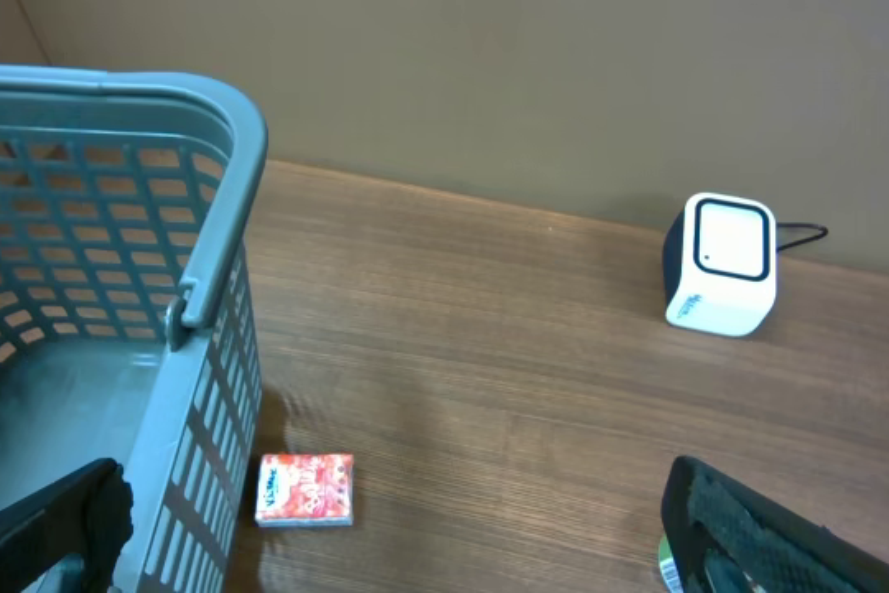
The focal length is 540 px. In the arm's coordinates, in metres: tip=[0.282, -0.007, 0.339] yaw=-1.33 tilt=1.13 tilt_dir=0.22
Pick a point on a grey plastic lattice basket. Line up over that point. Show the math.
Grey plastic lattice basket: pixel (65, 178)
Spot straight below the gripper: below the picture
Gap right in the picture ~ -0.219 m
Gap up in the picture ~ 0.249 m
Picture right, in the arm's axes = (cos(yaw), sin(yaw)) = (cos(-1.33), sin(-1.33)) = (0.238, -0.971)
Picture up, in the arm's axes = (-sin(yaw), cos(yaw)) = (0.971, 0.238)
Move = gap right * picture right + gap up * picture up = -0.219 * (0.238, -0.971) + 0.249 * (0.971, 0.238) = (0.190, 0.272) m
Target = tip + move = (0.282, -0.007) + (0.190, 0.272) = (0.472, 0.265) m
Length of the move = sqrt(0.190**2 + 0.272**2) = 0.332 m
Lined up already (within 0.02 m)? 0.332 >= 0.02, so no
